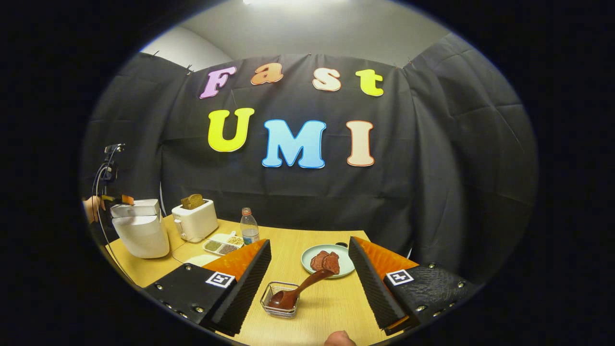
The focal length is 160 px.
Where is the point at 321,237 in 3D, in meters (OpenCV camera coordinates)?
(0.058, 0.328, 0.667)

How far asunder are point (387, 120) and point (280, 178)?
78.4 cm

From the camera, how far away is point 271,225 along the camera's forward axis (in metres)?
0.924

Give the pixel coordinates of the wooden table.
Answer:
(331, 302)

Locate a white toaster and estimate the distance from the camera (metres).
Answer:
(194, 221), 0.494 metres

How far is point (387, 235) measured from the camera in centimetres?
79.2

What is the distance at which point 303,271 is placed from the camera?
1.380 ft

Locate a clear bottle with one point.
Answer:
(248, 231)

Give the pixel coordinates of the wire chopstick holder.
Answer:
(279, 300)

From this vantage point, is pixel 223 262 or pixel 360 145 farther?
pixel 360 145

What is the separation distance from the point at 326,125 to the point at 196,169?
0.952 meters

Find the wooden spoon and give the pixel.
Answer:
[313,278]

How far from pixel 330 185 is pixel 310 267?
552 millimetres

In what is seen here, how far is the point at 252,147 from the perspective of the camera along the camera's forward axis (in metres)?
0.894

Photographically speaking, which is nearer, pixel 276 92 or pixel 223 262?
pixel 223 262

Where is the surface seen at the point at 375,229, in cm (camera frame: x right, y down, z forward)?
(42.7, 38.6, 85.8)

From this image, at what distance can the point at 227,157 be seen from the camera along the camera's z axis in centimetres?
88.9

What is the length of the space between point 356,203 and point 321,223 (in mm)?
251

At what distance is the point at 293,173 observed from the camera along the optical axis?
0.900 metres

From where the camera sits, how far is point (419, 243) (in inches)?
23.17

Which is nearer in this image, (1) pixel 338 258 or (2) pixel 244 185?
(1) pixel 338 258

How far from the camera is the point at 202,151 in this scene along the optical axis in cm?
86.7

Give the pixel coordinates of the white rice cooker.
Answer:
[141,229]
